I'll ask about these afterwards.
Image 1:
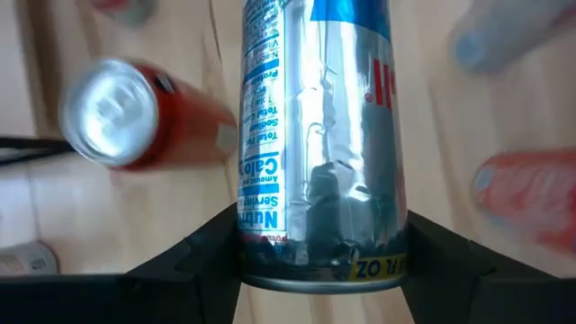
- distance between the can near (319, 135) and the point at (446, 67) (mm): 221
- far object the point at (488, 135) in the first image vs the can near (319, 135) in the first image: point at (488, 135) in the first image
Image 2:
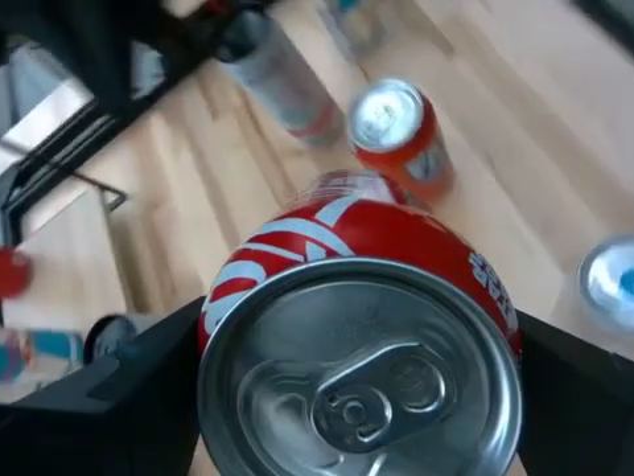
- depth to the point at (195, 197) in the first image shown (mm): 273
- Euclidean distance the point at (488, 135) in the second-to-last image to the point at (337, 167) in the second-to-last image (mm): 226
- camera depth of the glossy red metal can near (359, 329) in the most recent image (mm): 75
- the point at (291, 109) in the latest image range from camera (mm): 385
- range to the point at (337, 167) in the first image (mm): 75
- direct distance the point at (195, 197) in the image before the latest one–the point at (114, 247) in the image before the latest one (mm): 99
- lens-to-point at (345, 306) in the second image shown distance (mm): 74
